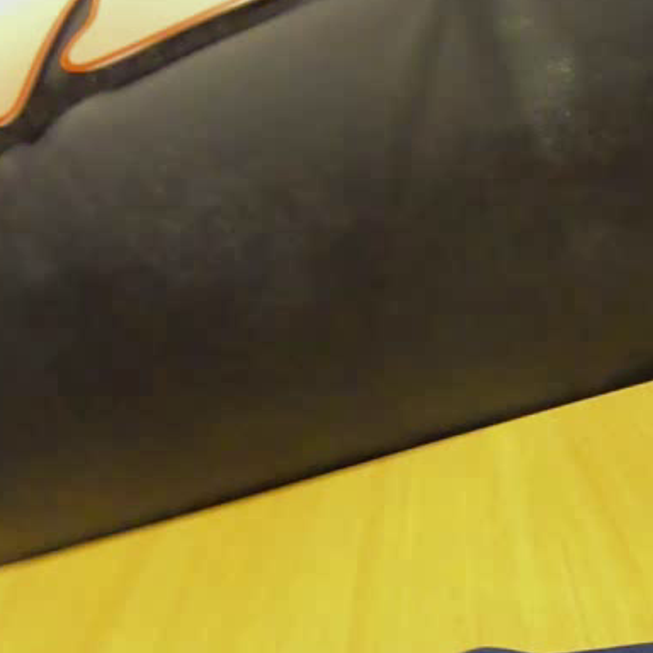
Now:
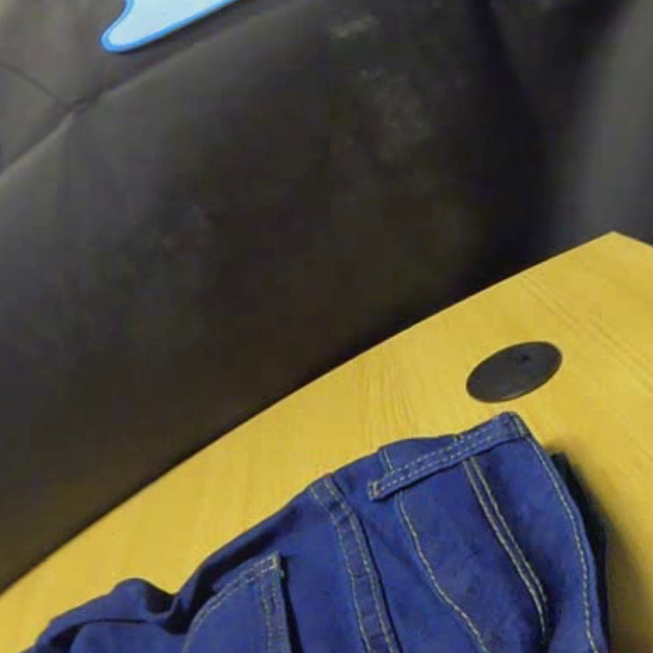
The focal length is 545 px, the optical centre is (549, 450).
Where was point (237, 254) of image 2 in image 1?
[612, 213]
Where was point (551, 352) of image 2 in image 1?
out of view
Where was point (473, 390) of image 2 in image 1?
out of view
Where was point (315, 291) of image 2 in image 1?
out of view
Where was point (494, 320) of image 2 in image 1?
out of view
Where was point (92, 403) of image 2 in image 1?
[326, 345]
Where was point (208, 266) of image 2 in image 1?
[571, 215]
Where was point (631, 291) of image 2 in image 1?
out of view
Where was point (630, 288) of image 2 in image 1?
out of view
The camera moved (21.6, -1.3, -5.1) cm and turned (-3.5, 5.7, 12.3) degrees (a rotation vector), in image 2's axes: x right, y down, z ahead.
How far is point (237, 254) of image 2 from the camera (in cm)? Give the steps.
Match in image 1: (612, 213)
Lens distortion: too large to triangulate
Depth ≈ 35.3 cm
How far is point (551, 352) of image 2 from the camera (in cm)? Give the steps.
Match in image 1: out of view, so can't triangulate
Depth ≈ 31.7 cm
